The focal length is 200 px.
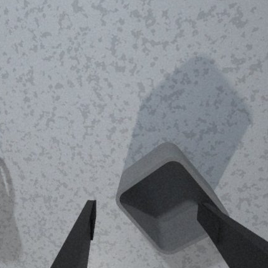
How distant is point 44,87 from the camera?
27.8 centimetres

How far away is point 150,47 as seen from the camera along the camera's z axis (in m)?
0.261

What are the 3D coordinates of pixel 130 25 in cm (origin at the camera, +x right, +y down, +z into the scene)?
(-0.6, -13.8, 25.6)

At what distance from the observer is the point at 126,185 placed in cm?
24.1

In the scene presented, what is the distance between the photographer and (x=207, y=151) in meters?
0.289

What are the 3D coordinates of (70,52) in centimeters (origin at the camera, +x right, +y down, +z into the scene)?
(-8.8, -11.3, 26.6)

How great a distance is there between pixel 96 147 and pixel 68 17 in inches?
7.13

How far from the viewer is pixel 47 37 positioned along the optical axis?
262 millimetres

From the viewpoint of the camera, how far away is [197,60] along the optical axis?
262 millimetres

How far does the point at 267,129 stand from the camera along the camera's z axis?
0.278m

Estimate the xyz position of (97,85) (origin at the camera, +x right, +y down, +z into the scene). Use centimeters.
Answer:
(-5.2, -6.8, 27.4)

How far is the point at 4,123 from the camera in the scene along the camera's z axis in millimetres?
294

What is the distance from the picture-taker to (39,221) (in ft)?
1.095
